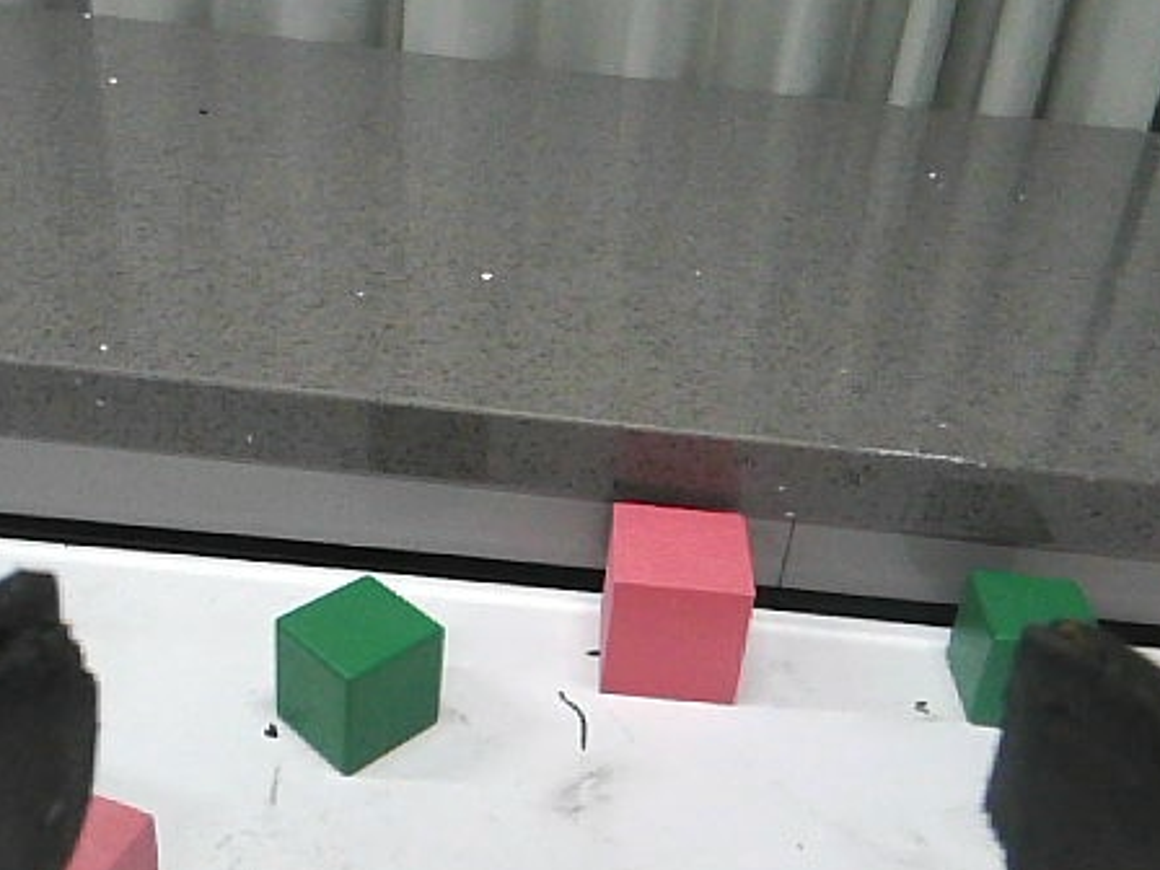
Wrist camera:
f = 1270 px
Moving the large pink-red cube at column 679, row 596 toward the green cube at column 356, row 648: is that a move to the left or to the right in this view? left
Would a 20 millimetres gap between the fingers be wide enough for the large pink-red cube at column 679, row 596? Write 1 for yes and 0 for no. 0
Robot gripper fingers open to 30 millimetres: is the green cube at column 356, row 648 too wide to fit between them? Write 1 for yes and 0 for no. 1
